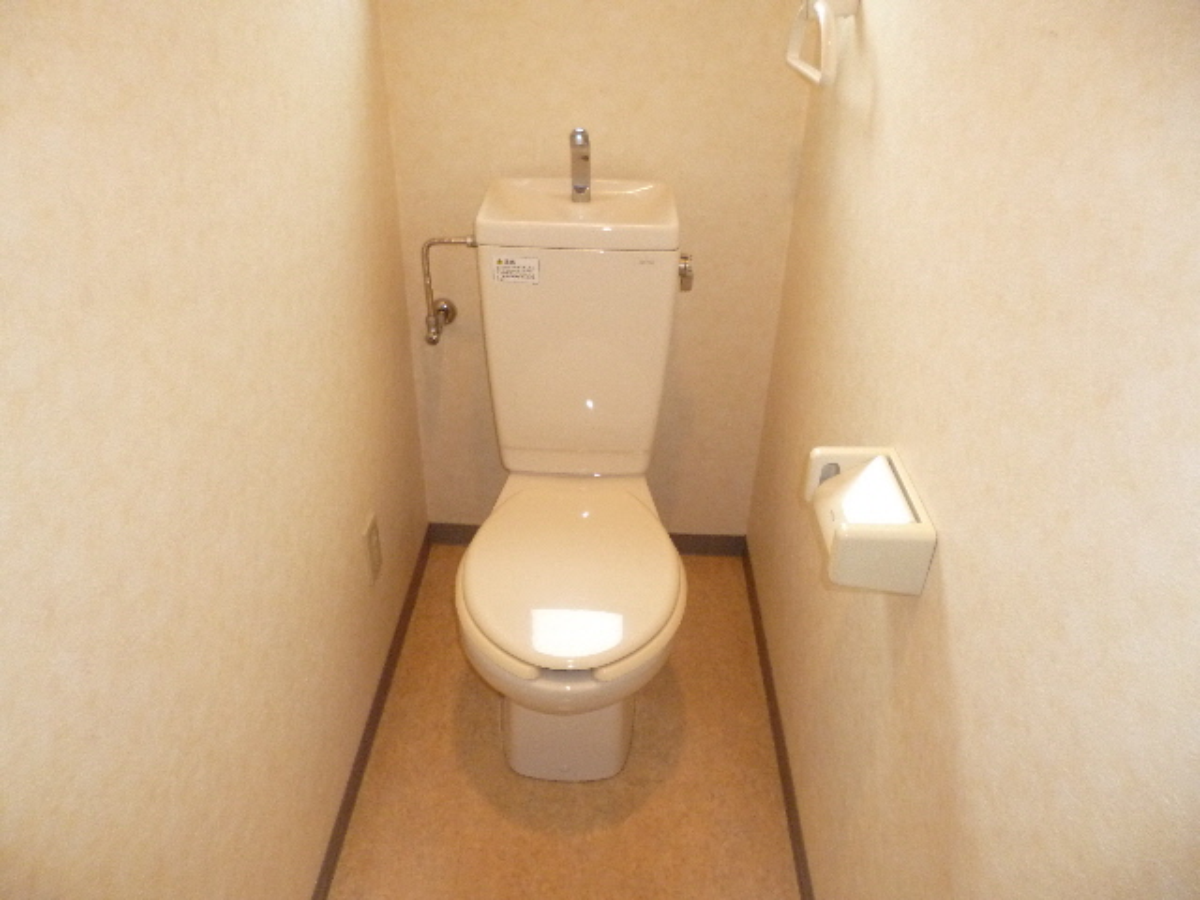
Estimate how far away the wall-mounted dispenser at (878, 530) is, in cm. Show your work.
Edge pixels: (870, 447), (870, 591)
Actual span: about 15.8 cm
Span in pixels = 591 - 447 = 144 px
Focal length: about 830 px
Depth = focal length * actual span / span in pixels = 830 * 15.8 / 144 = 91.1 cm
